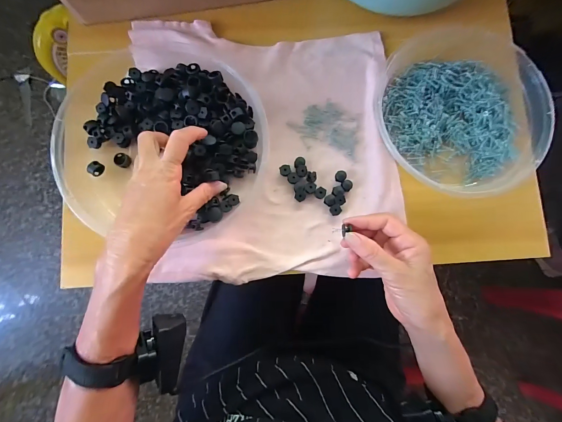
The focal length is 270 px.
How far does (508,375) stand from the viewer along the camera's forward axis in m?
0.796

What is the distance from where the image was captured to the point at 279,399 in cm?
33.3

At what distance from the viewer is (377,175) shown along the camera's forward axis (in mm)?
333

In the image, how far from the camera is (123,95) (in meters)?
0.338

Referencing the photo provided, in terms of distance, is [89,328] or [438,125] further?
[438,125]

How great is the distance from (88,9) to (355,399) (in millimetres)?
575

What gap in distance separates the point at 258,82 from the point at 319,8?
0.153 metres

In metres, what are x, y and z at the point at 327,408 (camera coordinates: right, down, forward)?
(0.054, 0.231, 0.318)

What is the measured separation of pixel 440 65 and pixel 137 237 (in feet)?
1.292

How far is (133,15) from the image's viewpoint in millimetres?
368

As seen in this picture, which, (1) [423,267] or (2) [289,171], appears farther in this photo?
(2) [289,171]

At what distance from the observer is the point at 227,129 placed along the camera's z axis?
0.325 metres

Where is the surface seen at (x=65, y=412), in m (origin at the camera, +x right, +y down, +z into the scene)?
(-0.191, 0.179, 0.243)

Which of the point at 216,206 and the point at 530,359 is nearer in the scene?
the point at 216,206

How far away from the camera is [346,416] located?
30.1 centimetres

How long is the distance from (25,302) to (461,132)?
3.892 ft

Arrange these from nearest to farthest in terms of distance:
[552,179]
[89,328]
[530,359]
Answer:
[89,328] < [530,359] < [552,179]

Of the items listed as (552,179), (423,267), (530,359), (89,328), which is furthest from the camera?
(552,179)

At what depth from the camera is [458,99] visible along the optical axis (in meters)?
0.339

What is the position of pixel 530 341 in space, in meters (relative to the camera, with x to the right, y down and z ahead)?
(0.729, 0.383, 0.791)

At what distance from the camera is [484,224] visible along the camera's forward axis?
37.8cm

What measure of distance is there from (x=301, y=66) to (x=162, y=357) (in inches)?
14.65

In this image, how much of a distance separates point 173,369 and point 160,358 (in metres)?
0.021
